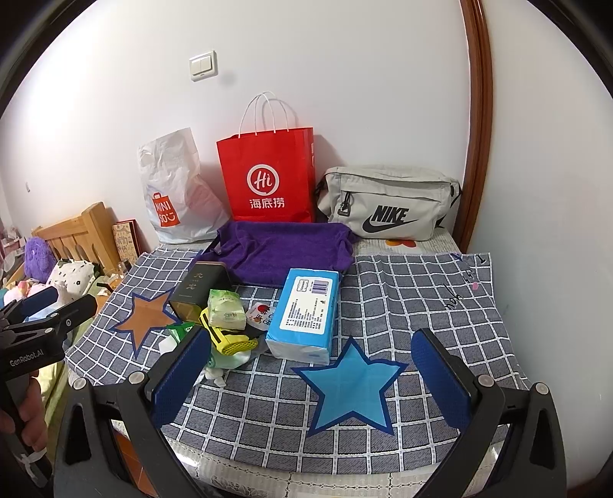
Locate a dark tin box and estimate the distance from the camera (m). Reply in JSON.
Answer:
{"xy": [199, 288], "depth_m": 0.391}

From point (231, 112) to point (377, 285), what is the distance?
614mm

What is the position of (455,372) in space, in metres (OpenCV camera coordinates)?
(0.053, 0.041, 0.068)

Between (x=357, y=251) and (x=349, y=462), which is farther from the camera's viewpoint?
(x=357, y=251)

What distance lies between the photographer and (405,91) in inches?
19.20

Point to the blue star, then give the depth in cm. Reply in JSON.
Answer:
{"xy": [351, 387], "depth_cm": 29.5}

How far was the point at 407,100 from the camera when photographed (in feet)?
1.652

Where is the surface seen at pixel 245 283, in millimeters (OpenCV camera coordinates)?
(-140, 47, 482)

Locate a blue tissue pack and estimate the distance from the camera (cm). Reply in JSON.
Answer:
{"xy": [307, 312], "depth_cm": 34.6}

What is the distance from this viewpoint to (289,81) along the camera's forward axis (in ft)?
1.652

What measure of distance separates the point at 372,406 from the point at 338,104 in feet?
2.218

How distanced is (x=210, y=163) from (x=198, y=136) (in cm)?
9.9

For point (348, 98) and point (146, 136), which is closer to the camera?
point (348, 98)

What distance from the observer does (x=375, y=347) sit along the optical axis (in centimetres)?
34.5

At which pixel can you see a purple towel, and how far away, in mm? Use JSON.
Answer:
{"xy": [284, 249], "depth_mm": 580}

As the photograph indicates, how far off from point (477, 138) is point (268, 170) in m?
0.606

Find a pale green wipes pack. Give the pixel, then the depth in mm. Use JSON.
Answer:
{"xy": [226, 310], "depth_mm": 315}

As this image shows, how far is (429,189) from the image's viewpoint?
53.5 cm

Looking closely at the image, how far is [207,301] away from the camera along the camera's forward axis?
0.385 meters

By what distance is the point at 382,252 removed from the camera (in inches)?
21.88

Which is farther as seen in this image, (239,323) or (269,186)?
(269,186)

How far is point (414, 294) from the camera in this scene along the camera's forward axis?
0.436 meters
